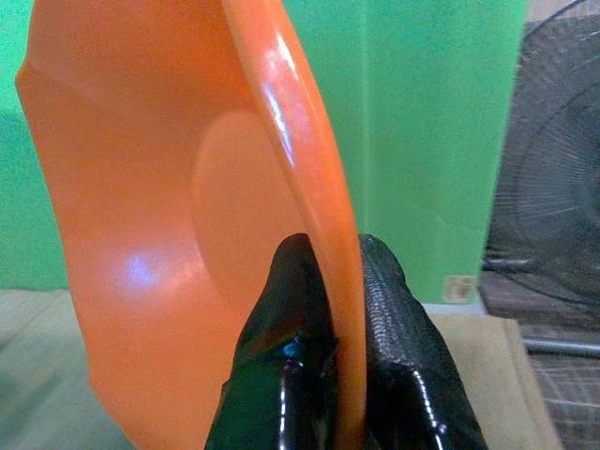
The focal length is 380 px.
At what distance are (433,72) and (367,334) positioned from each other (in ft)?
0.677

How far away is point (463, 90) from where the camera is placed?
22.5cm

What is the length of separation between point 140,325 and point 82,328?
0.033m

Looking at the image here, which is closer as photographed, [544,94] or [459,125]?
[459,125]

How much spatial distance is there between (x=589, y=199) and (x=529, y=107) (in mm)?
143

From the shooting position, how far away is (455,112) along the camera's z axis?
23.1 centimetres

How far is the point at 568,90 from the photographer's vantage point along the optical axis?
445mm

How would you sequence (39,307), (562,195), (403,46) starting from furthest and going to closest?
(562,195) > (39,307) > (403,46)

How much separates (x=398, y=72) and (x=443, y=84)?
28 mm

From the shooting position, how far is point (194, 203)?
0.189 meters

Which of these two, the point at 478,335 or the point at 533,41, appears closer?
the point at 478,335

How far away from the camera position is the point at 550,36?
43.4 cm

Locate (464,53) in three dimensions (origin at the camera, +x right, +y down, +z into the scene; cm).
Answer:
(9.4, -9.6, 21.5)

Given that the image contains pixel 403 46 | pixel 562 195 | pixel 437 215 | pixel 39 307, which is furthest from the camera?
pixel 562 195

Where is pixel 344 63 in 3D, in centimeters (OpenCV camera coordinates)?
(2.7, -9.6, 23.0)

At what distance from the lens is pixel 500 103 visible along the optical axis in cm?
22.3

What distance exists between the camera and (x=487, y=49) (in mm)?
212

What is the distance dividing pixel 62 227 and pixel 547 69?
20.50 inches

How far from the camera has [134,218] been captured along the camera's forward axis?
200 millimetres

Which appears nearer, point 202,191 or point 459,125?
point 202,191

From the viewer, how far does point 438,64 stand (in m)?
0.221

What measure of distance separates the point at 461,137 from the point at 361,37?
0.088m

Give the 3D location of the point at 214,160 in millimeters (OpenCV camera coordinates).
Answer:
(-38, -27, 168)
